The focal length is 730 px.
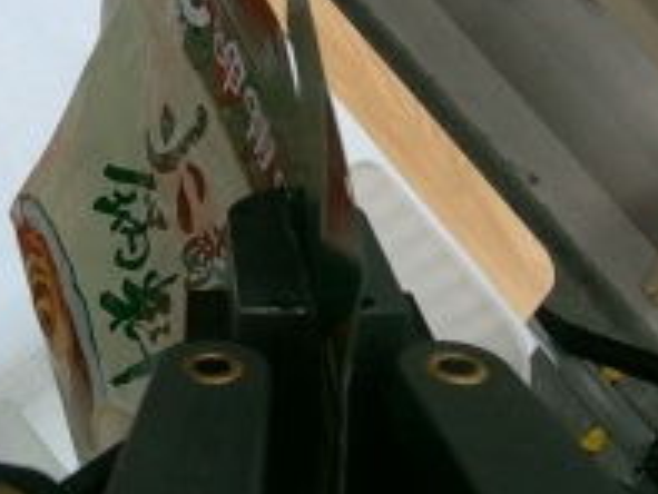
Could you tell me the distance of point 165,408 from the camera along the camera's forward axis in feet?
0.210

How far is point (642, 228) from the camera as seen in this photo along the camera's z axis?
1709mm

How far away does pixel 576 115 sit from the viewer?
69.43 inches

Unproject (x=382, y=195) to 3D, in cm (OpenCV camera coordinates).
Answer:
(2.4, -2.5, 35.0)

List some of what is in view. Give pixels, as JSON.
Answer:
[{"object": "packet", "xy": [165, 158]}]

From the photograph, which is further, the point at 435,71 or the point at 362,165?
the point at 435,71

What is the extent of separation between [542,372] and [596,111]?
0.745 metres

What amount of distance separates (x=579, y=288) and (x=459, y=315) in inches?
48.65

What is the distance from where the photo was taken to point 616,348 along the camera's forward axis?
136.7 centimetres

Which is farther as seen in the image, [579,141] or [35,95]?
[579,141]

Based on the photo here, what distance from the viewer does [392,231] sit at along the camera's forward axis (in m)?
0.357

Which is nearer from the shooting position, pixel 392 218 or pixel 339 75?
pixel 392 218

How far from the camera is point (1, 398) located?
0.279m

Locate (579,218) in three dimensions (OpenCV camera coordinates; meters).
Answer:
(0.517, -0.063, 1.608)

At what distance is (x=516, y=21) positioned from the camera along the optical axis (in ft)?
5.918

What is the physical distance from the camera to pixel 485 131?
1.573 meters

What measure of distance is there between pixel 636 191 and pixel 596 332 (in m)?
0.509

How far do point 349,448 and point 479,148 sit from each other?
1.508m
